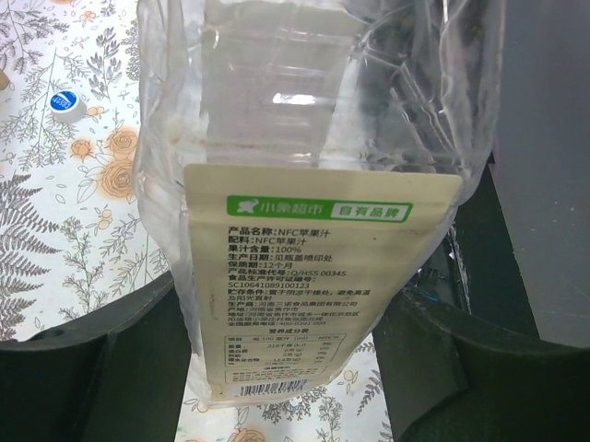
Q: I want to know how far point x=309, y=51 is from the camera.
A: Around 6.9cm.
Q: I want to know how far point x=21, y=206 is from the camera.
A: Around 31.8cm.
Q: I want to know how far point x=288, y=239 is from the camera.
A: Around 8.0cm.
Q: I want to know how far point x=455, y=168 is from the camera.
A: Around 7.4cm.
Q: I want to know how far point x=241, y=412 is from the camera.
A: Around 6.2cm.
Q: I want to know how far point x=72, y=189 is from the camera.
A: Around 32.8cm.
